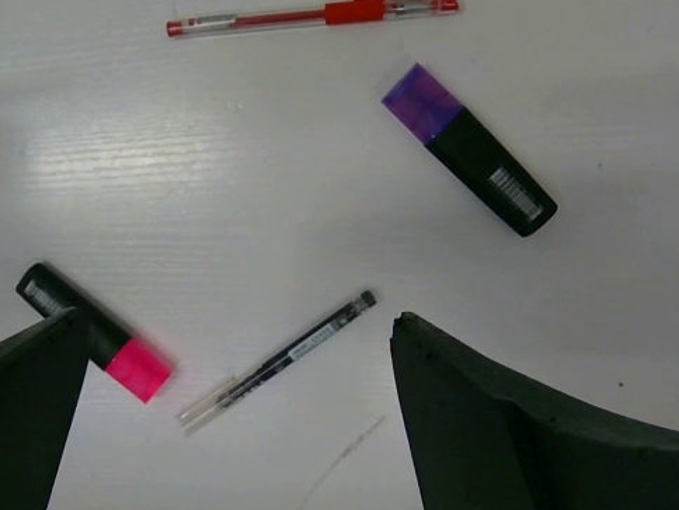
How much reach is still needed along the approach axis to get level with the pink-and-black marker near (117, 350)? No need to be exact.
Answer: ~82 mm
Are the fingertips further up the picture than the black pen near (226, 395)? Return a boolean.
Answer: true
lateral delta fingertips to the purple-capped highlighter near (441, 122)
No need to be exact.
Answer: right: 96 mm
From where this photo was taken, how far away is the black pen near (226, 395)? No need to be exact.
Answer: ~333 mm
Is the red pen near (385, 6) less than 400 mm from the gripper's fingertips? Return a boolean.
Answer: true
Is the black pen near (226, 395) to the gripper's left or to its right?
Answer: left
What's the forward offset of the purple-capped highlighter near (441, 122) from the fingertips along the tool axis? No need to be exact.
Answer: ~147 mm
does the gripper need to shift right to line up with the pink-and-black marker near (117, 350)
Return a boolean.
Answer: false
